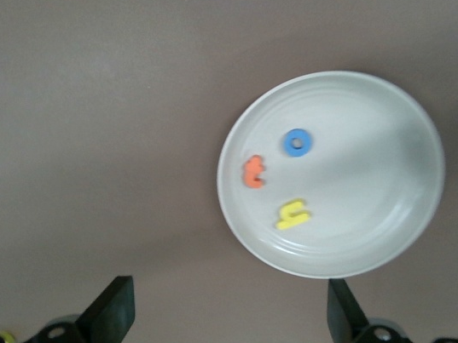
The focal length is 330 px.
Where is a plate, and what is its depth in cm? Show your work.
Location: (380, 173)
Edge pixels: (217, 175), (444, 175)
Size in pixels = 444 - 217 = 227 px
Physical size ~ 19.9 cm
Distance from the camera = focal length * physical size / size in pixels = 330 * 19.9 / 227 = 28.9 cm
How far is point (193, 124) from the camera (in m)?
0.308
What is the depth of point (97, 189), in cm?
33.4
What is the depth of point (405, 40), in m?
0.276
